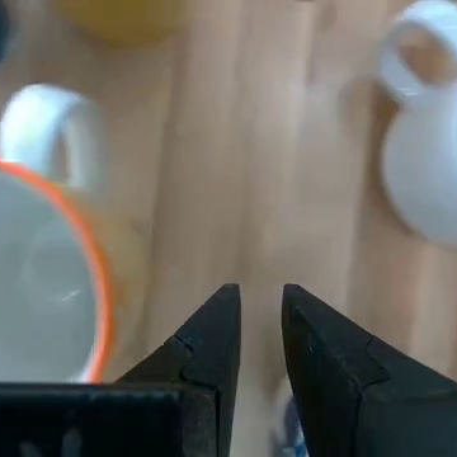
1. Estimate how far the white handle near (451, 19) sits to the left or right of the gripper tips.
Looks like 0.086 m right.
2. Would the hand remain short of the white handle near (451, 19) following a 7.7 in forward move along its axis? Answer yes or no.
No.
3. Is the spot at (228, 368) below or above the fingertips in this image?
The spot at (228, 368) appears below the fingertips in the image.
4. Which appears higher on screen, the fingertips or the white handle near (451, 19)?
In the image, the white handle near (451, 19) appears higher than the fingertips.
